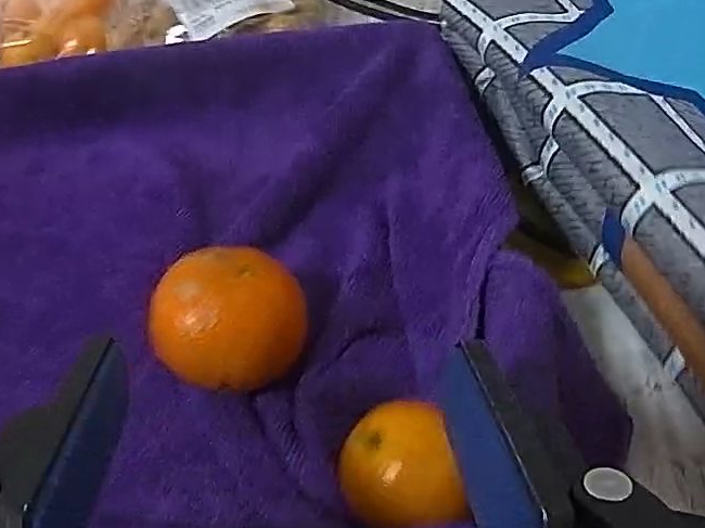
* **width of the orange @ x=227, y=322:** 0.042 metres.
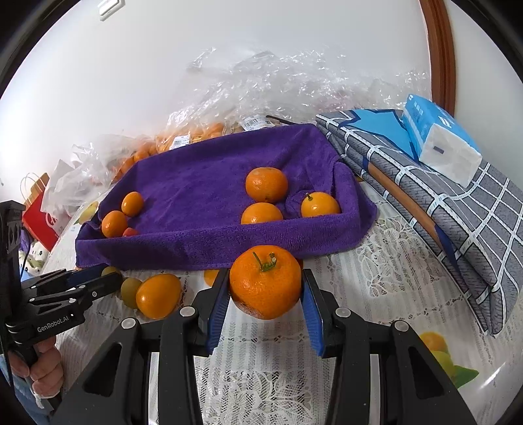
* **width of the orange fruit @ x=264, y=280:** 0.039 metres.
